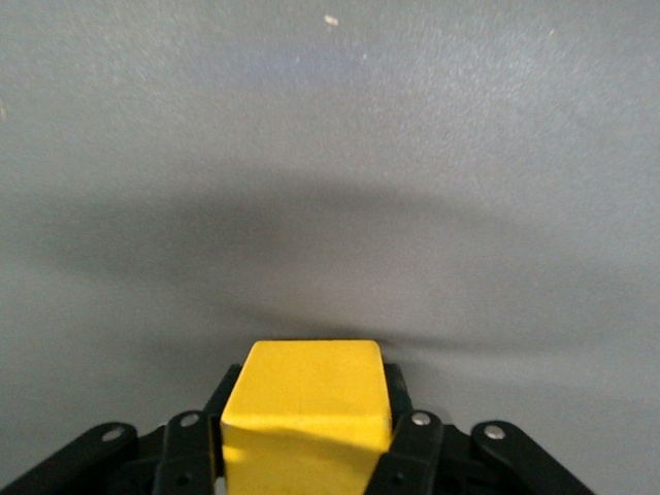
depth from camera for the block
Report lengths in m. About 0.114 m from the camera.
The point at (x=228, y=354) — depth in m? The point at (x=228, y=354) sits about 0.168 m away.
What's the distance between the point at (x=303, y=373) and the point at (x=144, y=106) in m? They're about 0.113 m apart.
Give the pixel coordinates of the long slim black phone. No long slim black phone in view, so I can't say.
